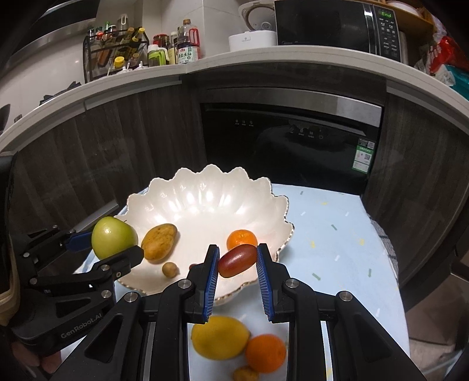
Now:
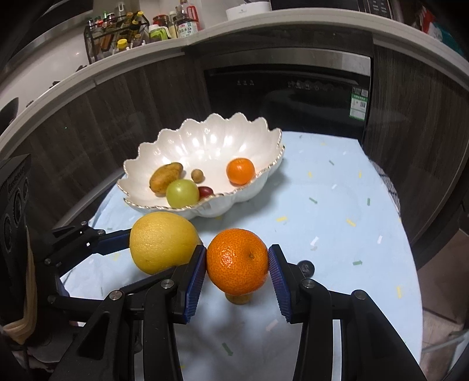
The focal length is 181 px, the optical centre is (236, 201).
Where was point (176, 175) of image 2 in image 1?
[171, 241]
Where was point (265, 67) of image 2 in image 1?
[267, 108]
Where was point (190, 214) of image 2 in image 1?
hidden
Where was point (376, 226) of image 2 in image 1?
[375, 299]
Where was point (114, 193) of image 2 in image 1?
hidden
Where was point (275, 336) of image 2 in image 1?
out of view
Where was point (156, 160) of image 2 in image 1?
[148, 217]
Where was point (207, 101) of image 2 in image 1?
[202, 139]
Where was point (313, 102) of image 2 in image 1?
[315, 151]
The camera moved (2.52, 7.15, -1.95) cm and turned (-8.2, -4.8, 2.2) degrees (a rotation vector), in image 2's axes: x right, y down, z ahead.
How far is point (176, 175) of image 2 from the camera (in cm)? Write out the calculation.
Match in image 1: (171, 241)
Lens distortion: too large to triangulate
Estimated depth ≈ 29.7 cm
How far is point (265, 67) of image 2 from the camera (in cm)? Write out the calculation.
Match in image 1: (267, 108)
Lens distortion: too large to triangulate
Estimated depth ≈ 41.9 cm
